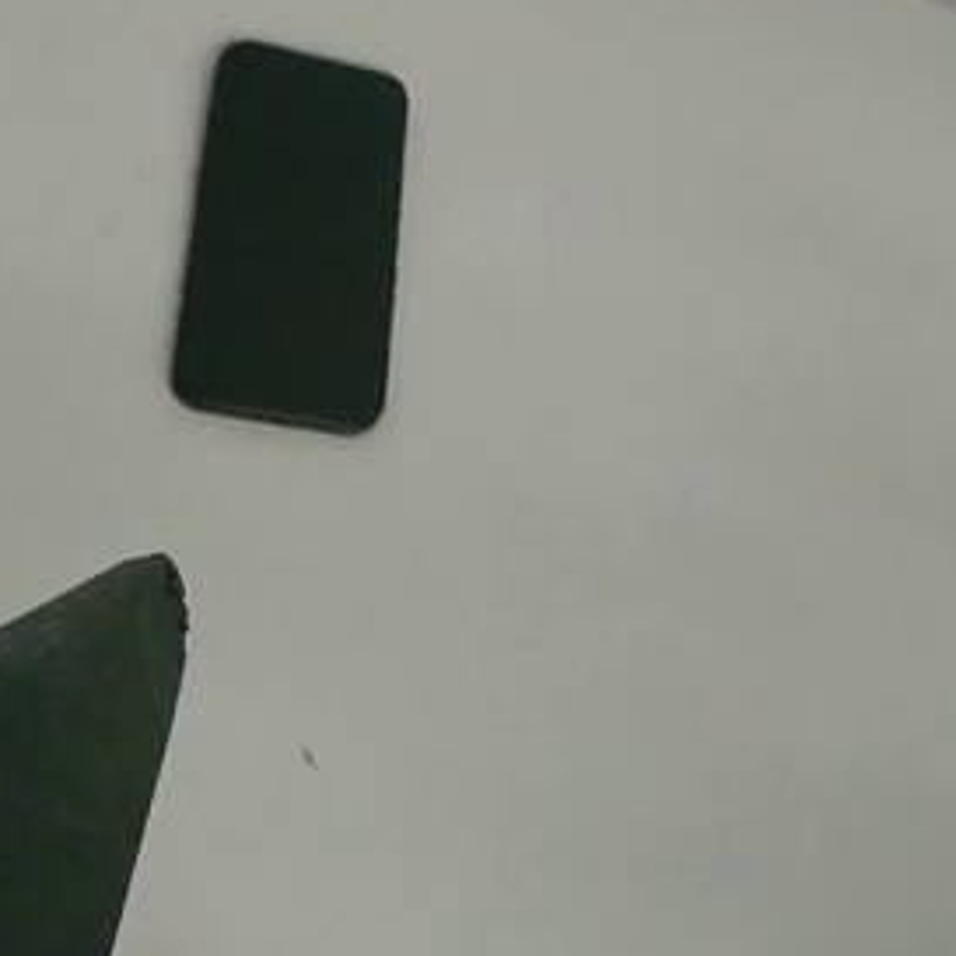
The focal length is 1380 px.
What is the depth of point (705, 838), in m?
0.461
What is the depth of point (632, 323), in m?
0.531
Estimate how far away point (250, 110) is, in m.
0.490
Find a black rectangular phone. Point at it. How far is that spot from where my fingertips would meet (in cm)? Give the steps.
Where the fingertips would meet: pixel (591, 586), depth ≈ 14.9 cm
Black rectangular phone: pixel (299, 187), depth ≈ 48.6 cm
Ahead = object depth − fingertip depth = 48.6 − 14.9 = 33.7 cm
Right of the fingertips ≈ -10.7 cm
Down from the fingertips ≈ -10.2 cm
Total distance = √(ahead² + right² + down²) = √(33.7² + (-10.7)² + (-10.2)²) = 36.8 cm
